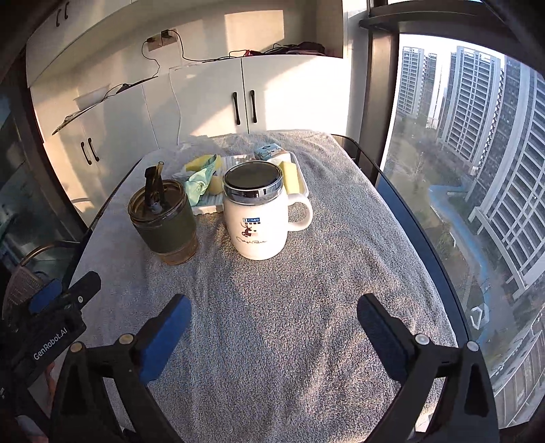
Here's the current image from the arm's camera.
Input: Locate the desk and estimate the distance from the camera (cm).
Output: [409, 218], 36 cm
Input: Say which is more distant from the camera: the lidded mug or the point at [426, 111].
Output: point at [426, 111]
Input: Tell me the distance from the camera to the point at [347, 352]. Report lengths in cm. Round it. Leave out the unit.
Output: 20
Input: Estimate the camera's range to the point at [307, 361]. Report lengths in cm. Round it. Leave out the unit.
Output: 19
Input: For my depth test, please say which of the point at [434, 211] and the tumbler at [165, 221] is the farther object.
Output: point at [434, 211]
